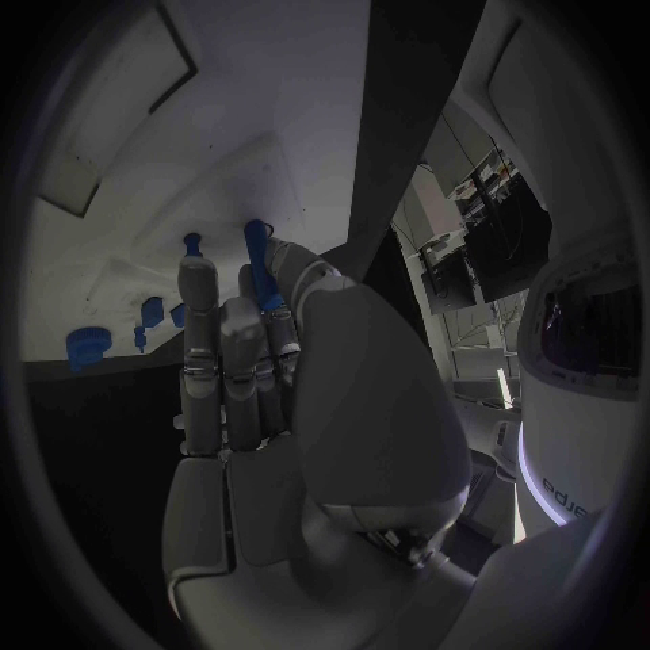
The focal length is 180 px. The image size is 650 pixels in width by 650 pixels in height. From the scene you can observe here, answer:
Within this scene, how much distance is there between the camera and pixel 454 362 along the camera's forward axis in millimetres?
3248

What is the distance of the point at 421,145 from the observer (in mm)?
111

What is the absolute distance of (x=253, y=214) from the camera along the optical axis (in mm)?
109

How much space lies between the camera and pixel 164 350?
0.884 feet

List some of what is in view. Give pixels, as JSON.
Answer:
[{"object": "blue peg", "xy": [264, 275]}]

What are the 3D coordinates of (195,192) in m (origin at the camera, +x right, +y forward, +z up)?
(-0.064, 0.071, 0.054)

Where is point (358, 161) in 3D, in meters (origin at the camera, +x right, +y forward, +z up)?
(0.028, 0.111, 0.094)

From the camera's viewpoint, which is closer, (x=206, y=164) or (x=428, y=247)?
(x=206, y=164)

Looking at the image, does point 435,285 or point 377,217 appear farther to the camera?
point 435,285

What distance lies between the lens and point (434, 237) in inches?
48.08

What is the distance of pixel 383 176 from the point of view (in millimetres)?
136

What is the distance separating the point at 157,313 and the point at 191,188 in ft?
0.35

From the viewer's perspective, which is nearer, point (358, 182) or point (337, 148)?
point (337, 148)

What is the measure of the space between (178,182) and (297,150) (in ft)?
0.22

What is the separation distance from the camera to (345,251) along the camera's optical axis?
0.26 meters

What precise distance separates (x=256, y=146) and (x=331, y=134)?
4.4 cm

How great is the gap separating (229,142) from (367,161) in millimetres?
97

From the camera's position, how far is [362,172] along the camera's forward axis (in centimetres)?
12.3
